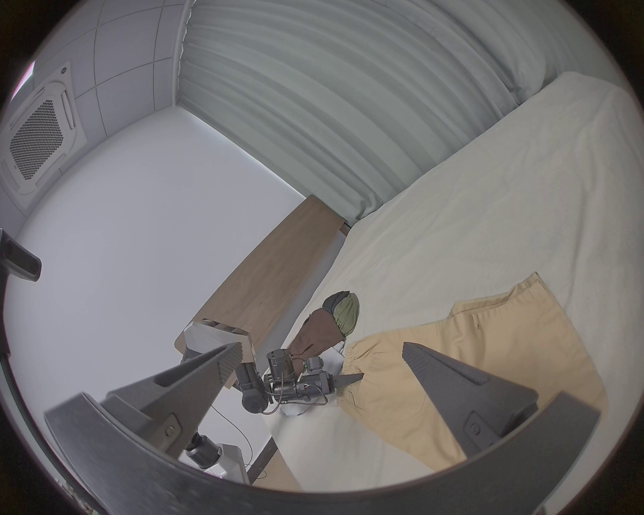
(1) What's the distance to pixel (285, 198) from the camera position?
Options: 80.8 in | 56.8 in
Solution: 56.8 in
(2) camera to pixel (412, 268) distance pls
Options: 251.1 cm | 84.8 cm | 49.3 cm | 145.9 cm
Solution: 49.3 cm
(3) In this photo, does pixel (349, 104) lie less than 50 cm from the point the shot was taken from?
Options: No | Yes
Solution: No
